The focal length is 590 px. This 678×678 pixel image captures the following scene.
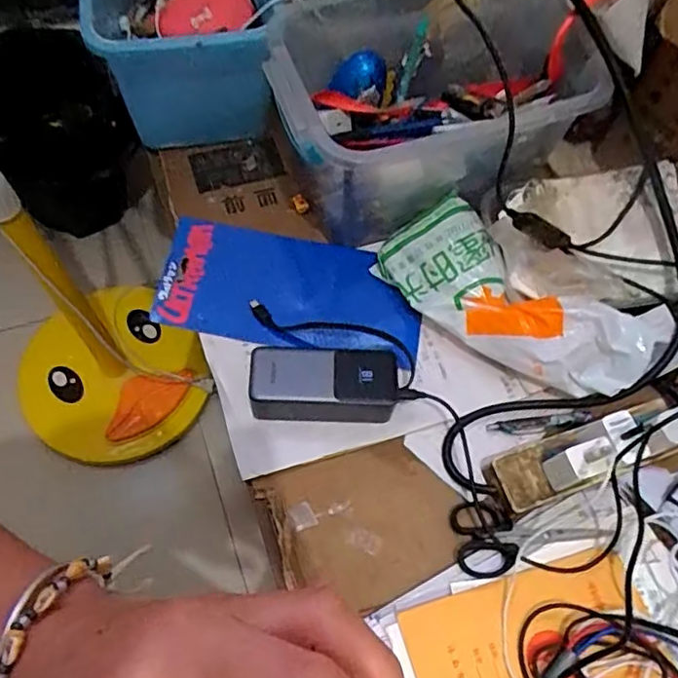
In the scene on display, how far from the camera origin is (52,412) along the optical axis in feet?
3.164

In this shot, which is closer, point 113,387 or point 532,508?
point 532,508

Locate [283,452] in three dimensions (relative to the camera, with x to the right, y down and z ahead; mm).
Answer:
(-49, 102, 522)

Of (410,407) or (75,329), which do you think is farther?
(75,329)

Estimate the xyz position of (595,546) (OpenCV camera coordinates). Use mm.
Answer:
(213, 174, 490)

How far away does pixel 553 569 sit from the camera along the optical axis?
0.479 m

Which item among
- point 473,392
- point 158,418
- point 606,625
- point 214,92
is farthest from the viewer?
point 158,418

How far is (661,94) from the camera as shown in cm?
61.4

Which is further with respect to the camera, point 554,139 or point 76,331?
point 76,331

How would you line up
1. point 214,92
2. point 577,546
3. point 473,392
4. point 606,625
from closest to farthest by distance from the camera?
point 606,625
point 577,546
point 473,392
point 214,92

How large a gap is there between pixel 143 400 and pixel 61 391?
14.2 cm

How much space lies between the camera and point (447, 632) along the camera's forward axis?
1.465 ft

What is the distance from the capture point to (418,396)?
536 mm

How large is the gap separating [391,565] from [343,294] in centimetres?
26.1

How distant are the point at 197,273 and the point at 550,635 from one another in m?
0.454

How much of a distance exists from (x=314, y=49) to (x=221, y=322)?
11.65 inches

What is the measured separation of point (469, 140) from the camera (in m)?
0.535

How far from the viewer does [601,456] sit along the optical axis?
17.94 inches

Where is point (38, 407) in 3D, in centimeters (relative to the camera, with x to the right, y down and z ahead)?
(-50.3, 11.6, 97.0)

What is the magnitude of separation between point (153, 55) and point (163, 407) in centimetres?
52.1

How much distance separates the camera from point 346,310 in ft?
1.923

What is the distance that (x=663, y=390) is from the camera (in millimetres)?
588

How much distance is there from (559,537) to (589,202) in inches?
12.46
